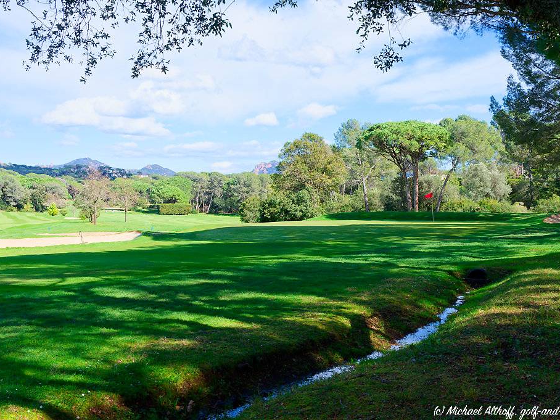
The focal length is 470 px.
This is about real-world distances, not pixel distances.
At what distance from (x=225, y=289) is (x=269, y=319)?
278 centimetres

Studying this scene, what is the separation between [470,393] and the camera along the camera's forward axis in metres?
5.28

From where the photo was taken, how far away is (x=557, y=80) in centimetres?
3699

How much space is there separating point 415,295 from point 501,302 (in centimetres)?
283

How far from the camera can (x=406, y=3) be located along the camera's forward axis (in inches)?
411

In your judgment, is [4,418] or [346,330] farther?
[346,330]

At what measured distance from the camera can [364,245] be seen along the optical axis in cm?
2506

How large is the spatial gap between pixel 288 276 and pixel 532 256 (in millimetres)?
10015

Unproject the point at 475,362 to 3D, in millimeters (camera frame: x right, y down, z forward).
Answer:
(2693, 2095, 6404)

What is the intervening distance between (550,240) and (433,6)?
1751 cm

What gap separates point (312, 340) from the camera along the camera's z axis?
29.3ft

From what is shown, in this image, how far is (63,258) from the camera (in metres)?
19.9

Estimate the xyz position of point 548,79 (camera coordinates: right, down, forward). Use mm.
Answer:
(21293, -10364, 36763)

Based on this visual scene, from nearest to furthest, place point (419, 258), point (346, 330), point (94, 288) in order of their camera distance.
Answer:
point (346, 330)
point (94, 288)
point (419, 258)

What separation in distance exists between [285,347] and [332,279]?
5.84m

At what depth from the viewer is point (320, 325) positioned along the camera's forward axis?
31.4 feet

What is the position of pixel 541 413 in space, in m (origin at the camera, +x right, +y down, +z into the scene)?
(2.64, 2.05, 4.67)

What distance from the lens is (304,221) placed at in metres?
55.6

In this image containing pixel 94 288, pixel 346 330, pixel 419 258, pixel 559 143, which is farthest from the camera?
pixel 559 143

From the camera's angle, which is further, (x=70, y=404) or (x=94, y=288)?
(x=94, y=288)

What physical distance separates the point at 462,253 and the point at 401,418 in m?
16.5

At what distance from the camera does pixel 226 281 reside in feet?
43.6
